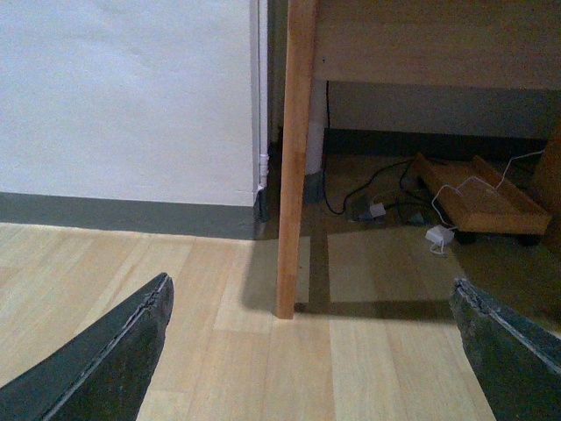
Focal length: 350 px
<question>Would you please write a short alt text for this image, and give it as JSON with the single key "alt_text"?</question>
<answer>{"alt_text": "Two dark gripper fingers above a pale wood floor, facing a wooden furniture leg, a white wall and cables on the floor."}</answer>
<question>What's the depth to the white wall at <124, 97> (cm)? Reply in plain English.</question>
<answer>About 78.8 centimetres.</answer>
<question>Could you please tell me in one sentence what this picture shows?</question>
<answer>A low view across a light wooden floor shows a white wall with a grey baseboard, a wooden furniture leg, and some cables and a wooden object in the shade behind it, with two dark gripper fingers at the lower edges.</answer>
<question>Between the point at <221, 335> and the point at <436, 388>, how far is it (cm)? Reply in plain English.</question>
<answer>About 42.0 centimetres apart.</answer>
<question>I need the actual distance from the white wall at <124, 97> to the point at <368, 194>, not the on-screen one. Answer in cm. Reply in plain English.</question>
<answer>Close to 84.6 centimetres.</answer>
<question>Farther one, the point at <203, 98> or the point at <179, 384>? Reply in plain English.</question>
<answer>I'd go with the point at <203, 98>.</answer>
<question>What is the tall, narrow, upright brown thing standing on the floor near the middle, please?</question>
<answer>A wooden furniture leg</answer>
